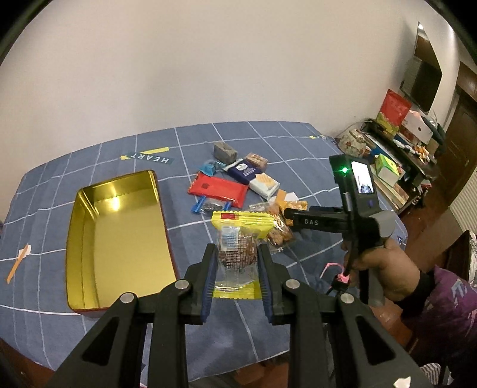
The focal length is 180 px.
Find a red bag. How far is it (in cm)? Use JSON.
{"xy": [214, 187], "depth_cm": 35.7}
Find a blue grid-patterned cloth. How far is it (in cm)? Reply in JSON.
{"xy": [244, 345], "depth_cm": 19.1}
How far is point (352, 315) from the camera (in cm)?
5.0
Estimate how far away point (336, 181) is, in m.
0.210
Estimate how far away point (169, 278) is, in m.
0.242
